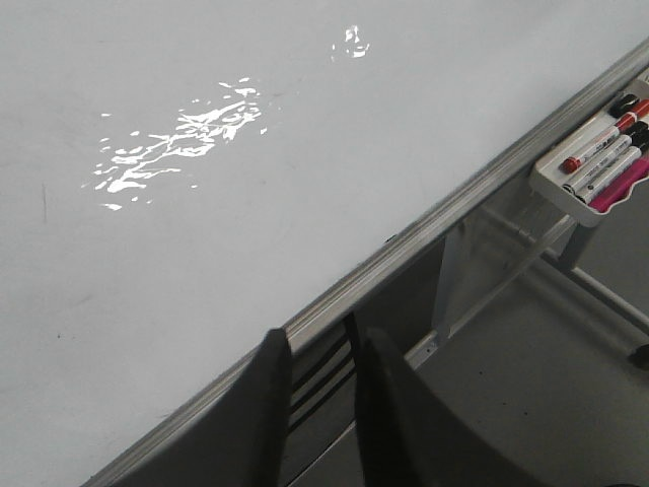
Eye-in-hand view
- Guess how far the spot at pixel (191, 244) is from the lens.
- approximately 0.259 m
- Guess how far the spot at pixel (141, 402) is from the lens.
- approximately 0.257 m
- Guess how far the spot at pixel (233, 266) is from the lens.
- approximately 0.271 m
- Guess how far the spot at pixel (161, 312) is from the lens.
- approximately 0.256 m
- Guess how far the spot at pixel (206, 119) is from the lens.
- approximately 0.255 m
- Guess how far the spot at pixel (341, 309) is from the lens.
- approximately 0.305 m
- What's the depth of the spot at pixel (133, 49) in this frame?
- approximately 0.234 m
